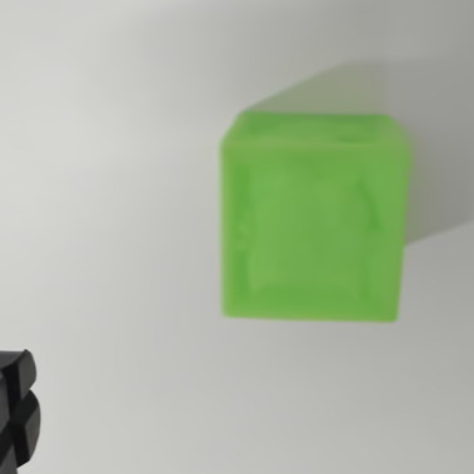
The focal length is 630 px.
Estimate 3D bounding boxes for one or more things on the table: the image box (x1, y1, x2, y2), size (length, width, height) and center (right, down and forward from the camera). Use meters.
- green cube: [221, 111, 411, 321], [0.055, 0.053, 0.052], [0.025, -0.010, 0.203] m

